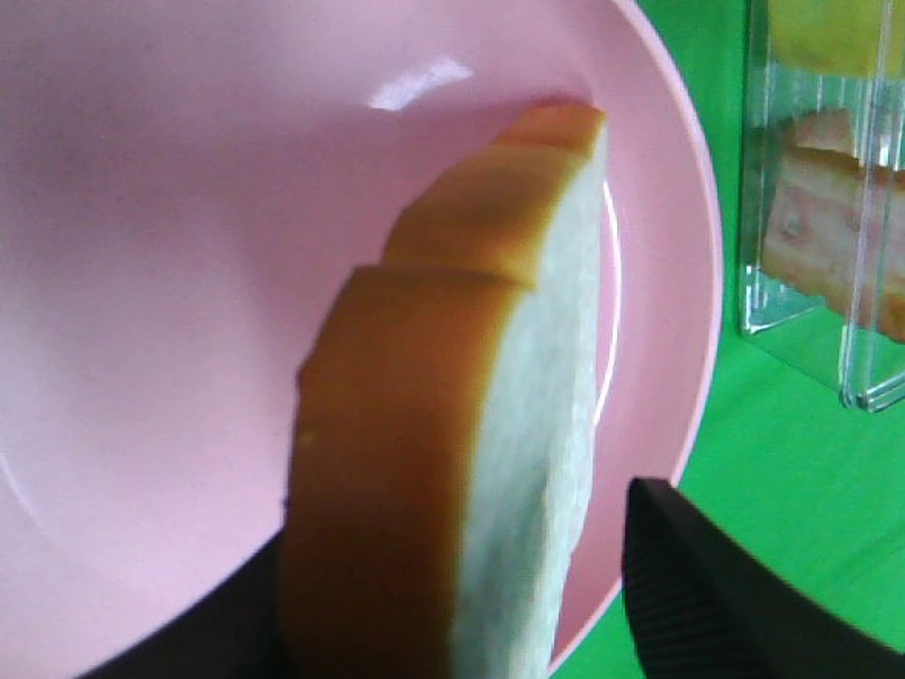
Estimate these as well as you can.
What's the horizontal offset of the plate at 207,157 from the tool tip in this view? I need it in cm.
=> 5.3 centimetres left, roughly.
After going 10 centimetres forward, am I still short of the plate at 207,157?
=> no
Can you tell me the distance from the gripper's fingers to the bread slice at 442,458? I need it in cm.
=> approx 6.0 centimetres
